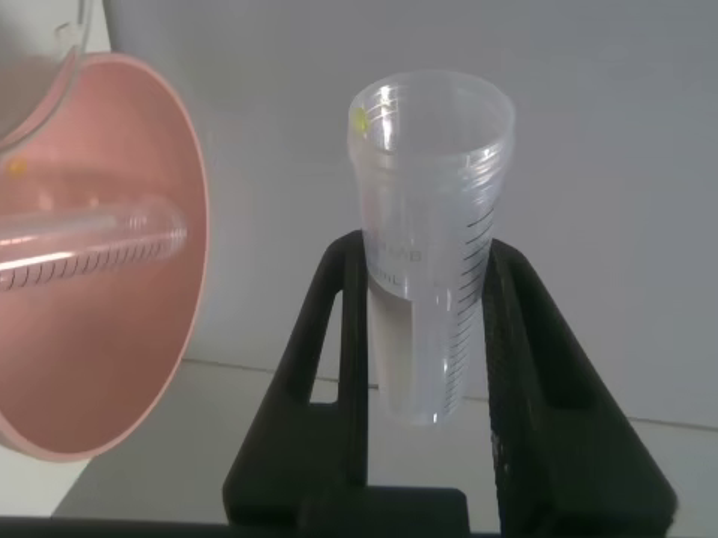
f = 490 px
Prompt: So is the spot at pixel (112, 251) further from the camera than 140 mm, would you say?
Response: Yep

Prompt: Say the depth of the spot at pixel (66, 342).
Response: 220 mm

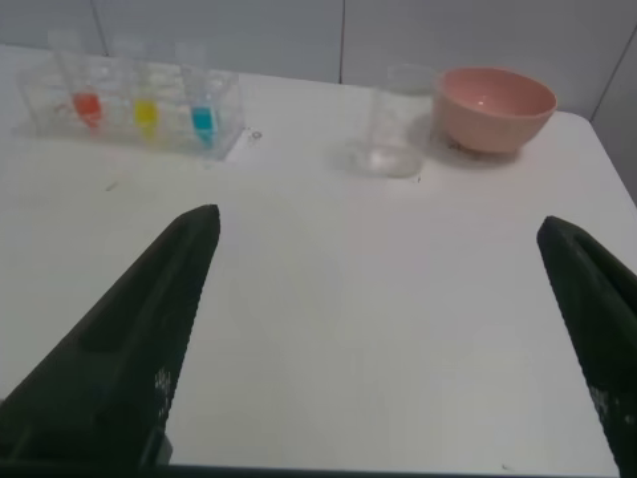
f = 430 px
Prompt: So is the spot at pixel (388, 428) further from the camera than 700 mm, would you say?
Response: Nope

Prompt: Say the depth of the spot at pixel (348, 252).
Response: 414 mm

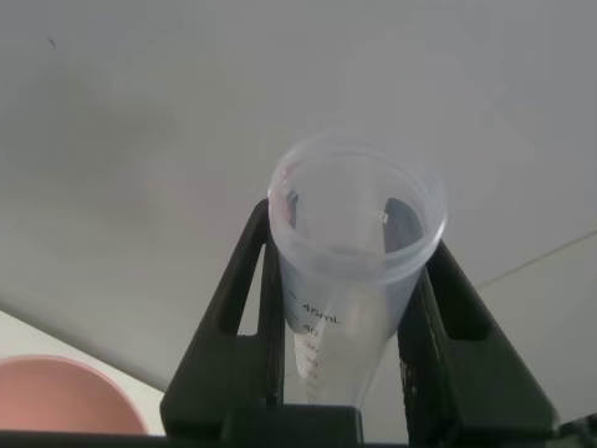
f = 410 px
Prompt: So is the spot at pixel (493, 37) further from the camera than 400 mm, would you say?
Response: Nope

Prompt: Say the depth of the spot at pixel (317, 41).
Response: 203 mm

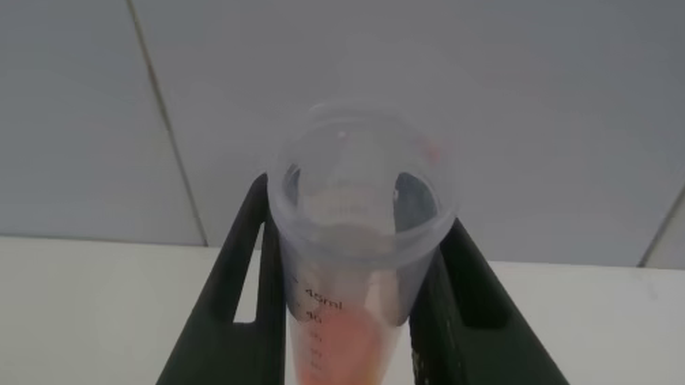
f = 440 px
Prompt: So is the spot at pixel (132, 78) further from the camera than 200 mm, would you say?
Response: Yep

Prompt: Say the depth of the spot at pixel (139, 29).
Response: 297 mm

